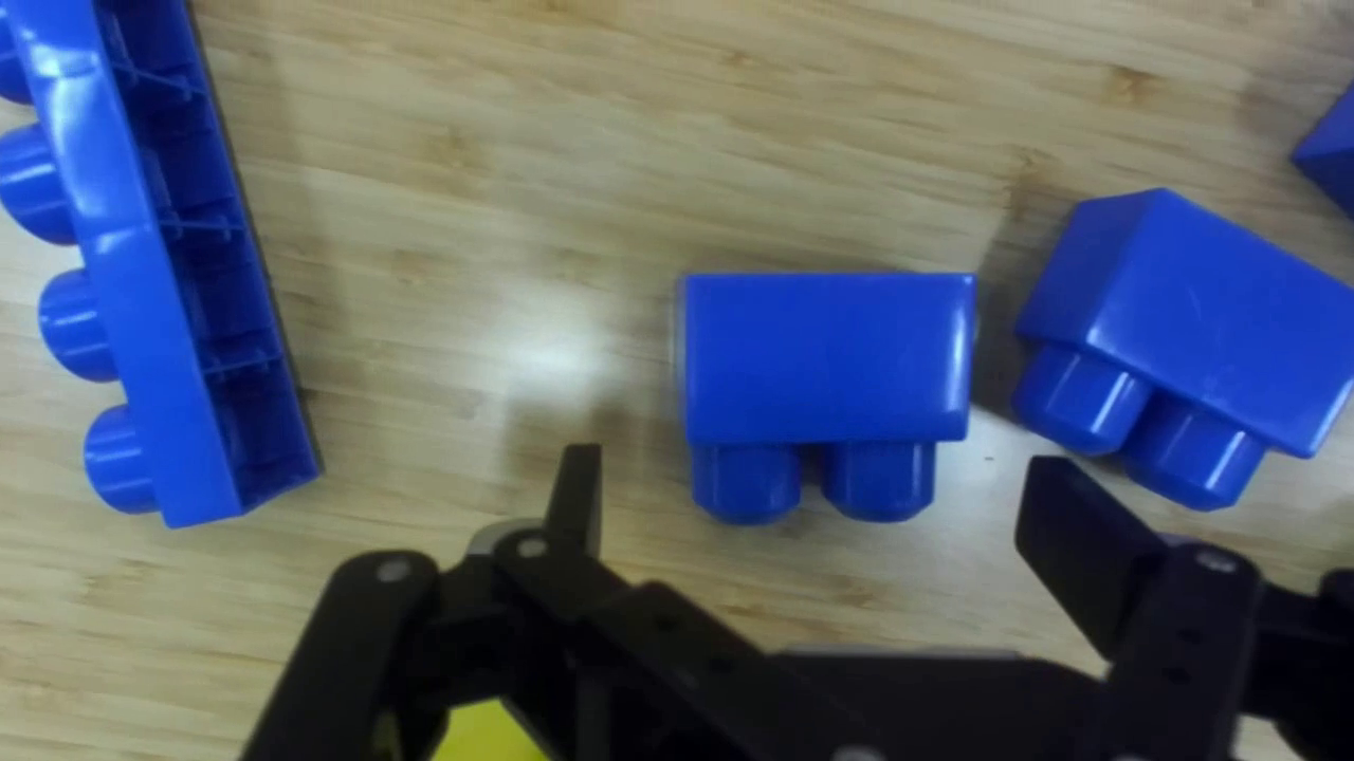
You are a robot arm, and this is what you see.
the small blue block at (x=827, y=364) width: 6 cm
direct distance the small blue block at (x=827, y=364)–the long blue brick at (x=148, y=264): 14 cm
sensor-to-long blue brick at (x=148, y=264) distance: 16 cm
